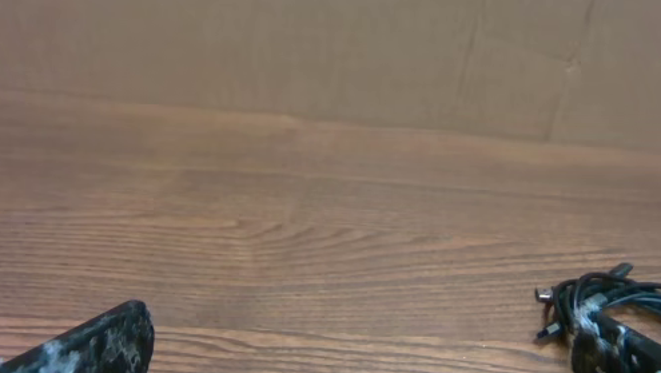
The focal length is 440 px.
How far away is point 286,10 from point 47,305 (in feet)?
1.337

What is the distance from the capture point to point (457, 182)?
494 mm

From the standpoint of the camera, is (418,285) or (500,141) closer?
(418,285)

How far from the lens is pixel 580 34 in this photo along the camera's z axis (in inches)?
21.33

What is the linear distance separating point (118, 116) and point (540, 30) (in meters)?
0.559

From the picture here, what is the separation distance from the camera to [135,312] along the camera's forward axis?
0.093m

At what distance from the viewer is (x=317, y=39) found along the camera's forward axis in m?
0.563

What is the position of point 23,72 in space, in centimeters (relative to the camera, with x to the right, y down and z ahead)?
(-40.6, -15.1, 60.5)

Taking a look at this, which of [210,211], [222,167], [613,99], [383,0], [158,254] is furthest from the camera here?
[613,99]

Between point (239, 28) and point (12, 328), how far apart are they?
0.405 metres

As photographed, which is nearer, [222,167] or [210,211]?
[210,211]

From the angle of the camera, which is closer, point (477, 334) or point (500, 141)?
point (477, 334)

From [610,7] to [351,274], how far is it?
49.0 centimetres

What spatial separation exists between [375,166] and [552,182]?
219 millimetres

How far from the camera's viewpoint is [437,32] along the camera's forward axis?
0.552 meters

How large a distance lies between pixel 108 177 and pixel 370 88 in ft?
1.096

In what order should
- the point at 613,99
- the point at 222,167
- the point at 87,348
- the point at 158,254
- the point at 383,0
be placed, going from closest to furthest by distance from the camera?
the point at 87,348
the point at 158,254
the point at 222,167
the point at 383,0
the point at 613,99

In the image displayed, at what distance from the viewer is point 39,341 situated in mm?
288

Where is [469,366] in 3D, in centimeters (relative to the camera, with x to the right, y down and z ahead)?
(9.3, 12.1, 28.5)

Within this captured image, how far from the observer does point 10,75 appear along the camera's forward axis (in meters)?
0.608

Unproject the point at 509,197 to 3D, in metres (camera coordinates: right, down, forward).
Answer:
(0.202, 0.012, 0.473)

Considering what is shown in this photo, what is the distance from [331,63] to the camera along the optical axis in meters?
0.578

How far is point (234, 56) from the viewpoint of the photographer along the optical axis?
0.580 meters
